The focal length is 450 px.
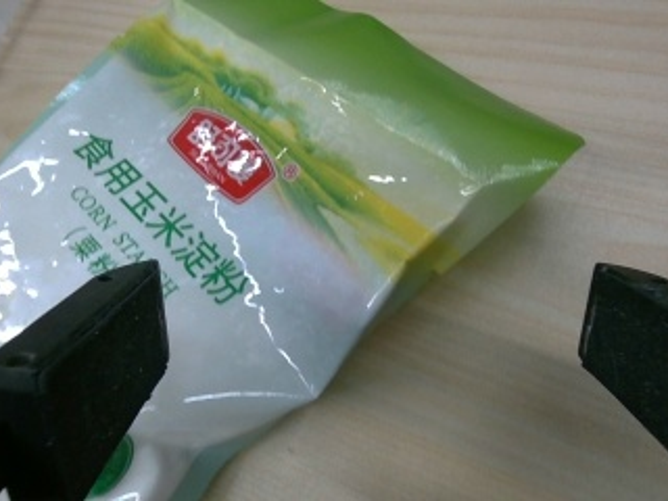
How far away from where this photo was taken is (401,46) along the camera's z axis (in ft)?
0.45

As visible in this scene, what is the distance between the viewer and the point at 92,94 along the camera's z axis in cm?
14.8

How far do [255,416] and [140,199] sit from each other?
0.232 feet

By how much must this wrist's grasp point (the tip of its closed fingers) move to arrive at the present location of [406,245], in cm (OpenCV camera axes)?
(0.9, -1.0, -0.2)

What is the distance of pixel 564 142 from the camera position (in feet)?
0.36

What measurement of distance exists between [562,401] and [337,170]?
8.7cm

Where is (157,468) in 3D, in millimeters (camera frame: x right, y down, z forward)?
(-44, 55, 112)

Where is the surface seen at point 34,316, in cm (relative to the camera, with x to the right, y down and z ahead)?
(-8.0, 1.7, 11.9)

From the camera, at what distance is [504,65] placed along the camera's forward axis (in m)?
0.15

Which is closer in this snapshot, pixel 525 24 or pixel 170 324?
pixel 170 324

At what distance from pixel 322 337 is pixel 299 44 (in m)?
0.09

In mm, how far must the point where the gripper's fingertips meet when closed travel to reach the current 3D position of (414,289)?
12

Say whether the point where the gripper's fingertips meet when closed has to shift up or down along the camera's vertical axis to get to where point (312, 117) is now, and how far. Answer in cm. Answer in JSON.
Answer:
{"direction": "up", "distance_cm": 4.6}

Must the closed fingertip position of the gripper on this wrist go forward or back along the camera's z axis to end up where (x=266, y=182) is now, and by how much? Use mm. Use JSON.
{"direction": "forward", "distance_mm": 18}

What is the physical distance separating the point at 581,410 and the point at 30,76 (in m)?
0.26

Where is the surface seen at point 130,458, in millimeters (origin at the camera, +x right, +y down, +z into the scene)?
(-51, 52, 112)

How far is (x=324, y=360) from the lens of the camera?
115mm

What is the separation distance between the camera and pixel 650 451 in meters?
0.11

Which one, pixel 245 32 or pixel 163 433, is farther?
pixel 245 32

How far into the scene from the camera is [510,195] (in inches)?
4.37

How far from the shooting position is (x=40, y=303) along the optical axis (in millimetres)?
121

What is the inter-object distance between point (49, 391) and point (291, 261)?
71 mm

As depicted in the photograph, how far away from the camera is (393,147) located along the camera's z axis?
0.12 m

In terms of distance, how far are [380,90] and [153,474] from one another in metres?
0.12

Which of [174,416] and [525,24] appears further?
[525,24]
